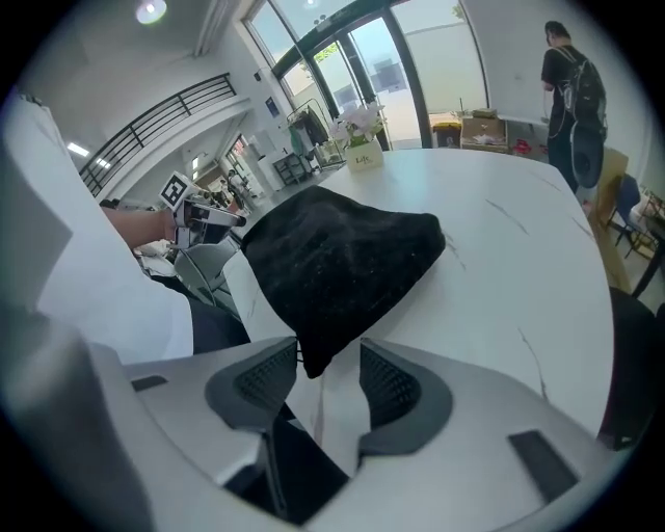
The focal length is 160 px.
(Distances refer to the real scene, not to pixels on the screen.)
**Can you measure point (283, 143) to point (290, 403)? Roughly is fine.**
457 cm.

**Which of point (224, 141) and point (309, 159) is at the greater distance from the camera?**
Point (224, 141).

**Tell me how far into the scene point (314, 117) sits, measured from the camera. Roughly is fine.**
230 cm.

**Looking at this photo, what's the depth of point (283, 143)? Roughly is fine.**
330 cm.

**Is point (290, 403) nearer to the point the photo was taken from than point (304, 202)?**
Yes.

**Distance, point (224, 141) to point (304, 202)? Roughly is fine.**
643 cm.

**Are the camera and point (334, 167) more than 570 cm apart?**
No.

